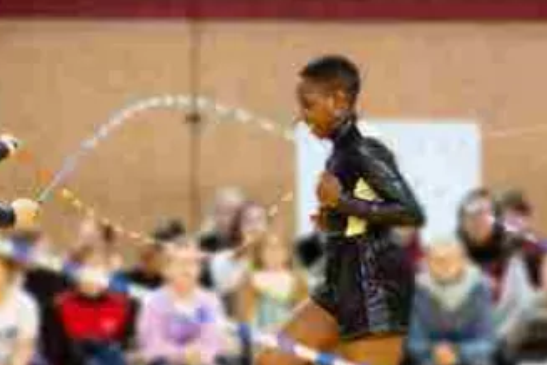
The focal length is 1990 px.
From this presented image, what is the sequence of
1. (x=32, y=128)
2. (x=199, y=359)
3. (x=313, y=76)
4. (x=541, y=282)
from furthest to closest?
(x=32, y=128)
(x=541, y=282)
(x=199, y=359)
(x=313, y=76)

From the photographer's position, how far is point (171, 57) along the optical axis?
1705 cm

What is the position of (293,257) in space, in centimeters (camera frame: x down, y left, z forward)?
(49, -13, 1298)

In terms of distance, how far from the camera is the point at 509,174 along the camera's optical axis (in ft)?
56.5

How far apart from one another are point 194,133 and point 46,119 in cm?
127

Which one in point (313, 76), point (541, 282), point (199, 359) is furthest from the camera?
point (541, 282)

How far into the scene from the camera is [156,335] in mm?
10937

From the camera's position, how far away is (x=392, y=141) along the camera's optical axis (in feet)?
54.9

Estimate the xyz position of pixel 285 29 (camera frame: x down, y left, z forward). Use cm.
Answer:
(-132, -10, 1709)

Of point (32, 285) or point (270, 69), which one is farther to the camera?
point (270, 69)

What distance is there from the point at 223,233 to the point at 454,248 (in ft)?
6.23

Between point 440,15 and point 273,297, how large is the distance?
6.58m

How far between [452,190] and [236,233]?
14.4 feet

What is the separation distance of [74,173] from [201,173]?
110 centimetres

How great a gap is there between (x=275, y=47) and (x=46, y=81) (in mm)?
1975

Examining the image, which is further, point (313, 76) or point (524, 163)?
point (524, 163)

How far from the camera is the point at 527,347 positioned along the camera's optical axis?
36.8 feet

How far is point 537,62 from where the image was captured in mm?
17331

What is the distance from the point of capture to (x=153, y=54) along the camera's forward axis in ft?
55.9

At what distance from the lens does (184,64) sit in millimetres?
17050

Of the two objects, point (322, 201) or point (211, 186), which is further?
point (211, 186)

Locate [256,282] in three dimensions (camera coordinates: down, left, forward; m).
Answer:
(0.55, 0.09, 11.05)

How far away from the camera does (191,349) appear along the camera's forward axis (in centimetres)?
1081
